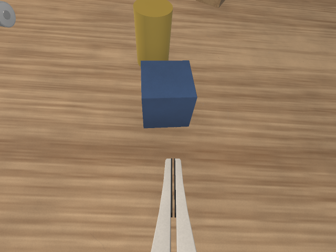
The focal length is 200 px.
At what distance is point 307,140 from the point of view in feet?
0.72

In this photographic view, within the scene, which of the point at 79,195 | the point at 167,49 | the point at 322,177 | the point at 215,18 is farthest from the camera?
the point at 215,18

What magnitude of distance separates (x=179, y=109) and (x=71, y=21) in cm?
25.4

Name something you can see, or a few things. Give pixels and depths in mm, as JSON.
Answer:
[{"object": "cube", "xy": [167, 93], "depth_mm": 176}, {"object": "cylinder", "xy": [153, 29], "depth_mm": 212}]

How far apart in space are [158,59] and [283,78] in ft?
0.57

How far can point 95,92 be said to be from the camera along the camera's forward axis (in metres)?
0.23

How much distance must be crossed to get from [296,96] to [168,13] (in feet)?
0.63

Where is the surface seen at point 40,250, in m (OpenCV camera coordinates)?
(-0.097, 0.094, 0.148)

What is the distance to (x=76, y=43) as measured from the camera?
281 mm

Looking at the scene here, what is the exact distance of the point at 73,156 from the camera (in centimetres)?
19.0

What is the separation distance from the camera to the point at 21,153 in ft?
0.62

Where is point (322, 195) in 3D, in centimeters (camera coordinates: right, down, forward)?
(14.7, 6.6, 18.6)

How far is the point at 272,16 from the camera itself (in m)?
0.36

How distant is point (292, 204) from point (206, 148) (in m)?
0.09

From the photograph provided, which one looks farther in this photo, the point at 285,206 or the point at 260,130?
the point at 260,130

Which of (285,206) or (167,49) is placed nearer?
(285,206)

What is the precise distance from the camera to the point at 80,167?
0.18 m

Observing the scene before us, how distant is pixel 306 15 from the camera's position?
1.219 feet
